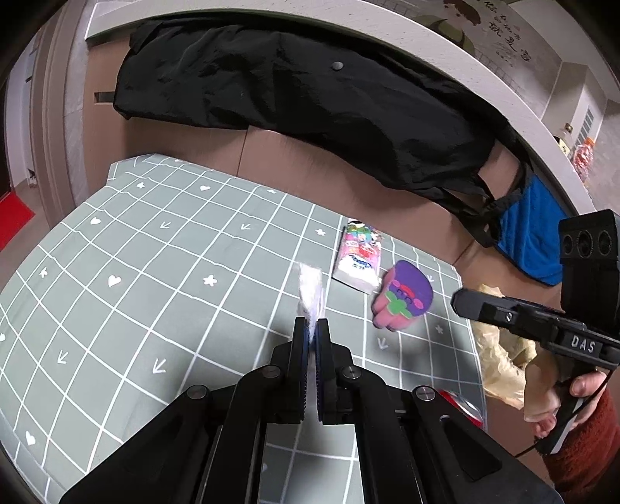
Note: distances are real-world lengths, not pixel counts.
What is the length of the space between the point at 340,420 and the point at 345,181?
344 mm

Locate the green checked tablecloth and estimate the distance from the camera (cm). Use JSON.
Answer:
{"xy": [155, 271], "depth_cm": 20.2}

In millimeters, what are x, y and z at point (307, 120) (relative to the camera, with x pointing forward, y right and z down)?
(287, -5, -195)

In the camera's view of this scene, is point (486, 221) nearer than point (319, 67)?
No

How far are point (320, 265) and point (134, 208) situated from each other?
26.0 cm

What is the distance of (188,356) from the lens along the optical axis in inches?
6.42

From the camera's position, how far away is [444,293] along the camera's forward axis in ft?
1.116

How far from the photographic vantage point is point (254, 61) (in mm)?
233

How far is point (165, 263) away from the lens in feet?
0.700

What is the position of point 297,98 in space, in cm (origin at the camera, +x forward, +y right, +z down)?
(26.4, -1.9, -21.8)

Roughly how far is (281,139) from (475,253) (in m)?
0.409

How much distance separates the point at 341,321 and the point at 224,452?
20.7cm

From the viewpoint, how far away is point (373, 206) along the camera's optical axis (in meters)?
0.375

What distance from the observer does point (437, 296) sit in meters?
0.329

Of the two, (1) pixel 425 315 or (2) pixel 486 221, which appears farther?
(2) pixel 486 221

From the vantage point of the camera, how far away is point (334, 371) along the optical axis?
0.263 ft

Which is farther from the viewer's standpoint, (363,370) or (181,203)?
(181,203)

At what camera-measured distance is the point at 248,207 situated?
12.70 inches
